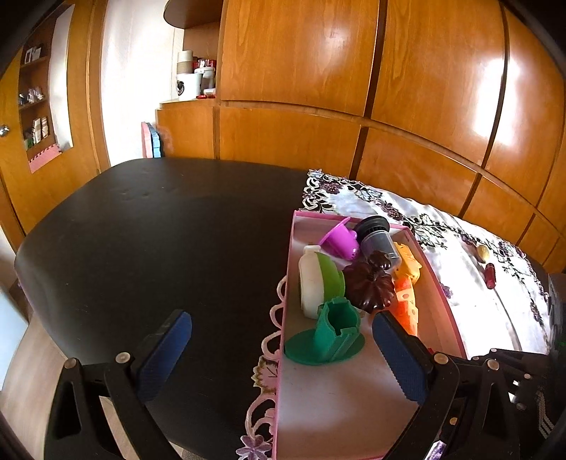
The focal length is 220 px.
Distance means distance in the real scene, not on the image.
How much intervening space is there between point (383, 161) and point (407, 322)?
0.447m

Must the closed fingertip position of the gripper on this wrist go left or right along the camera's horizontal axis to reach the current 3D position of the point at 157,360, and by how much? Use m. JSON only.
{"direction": "left", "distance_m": 0.050}

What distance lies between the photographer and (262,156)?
55.3 centimetres

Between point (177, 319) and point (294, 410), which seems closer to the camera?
point (177, 319)

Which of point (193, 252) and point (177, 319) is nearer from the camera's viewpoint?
point (177, 319)

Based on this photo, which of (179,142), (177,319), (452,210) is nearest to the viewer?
(177,319)

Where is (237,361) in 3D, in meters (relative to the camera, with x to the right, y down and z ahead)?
(-0.039, 0.102, 0.173)

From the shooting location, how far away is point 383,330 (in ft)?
0.310

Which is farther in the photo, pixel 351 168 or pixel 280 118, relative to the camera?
pixel 351 168

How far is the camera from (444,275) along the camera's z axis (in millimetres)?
275

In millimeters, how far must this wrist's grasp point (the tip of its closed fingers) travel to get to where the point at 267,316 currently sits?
90

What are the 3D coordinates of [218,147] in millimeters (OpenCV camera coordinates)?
(-181, -286, 559)

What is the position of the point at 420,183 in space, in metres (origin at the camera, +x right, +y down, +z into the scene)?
(0.382, -0.178, 0.491)

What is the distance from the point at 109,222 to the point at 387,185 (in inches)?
25.96

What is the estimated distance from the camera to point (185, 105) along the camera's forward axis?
1.687ft

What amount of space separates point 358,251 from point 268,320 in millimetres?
144

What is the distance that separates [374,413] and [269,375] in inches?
4.01

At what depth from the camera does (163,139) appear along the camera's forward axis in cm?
61.7

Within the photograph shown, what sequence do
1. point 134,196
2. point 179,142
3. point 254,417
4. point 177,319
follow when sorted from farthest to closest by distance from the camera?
point 179,142, point 134,196, point 254,417, point 177,319

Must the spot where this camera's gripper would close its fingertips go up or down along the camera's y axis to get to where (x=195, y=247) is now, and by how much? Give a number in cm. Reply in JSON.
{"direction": "up", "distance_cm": 3.5}

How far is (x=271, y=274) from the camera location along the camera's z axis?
10.06 inches

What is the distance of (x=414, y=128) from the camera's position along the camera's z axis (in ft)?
1.332

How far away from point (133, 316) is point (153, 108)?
1.348m

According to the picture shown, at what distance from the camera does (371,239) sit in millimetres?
256

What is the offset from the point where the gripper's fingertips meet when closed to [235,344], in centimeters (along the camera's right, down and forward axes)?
(-4.3, 5.6, 5.5)

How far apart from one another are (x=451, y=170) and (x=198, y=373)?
0.691 metres

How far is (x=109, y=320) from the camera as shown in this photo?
0.590ft
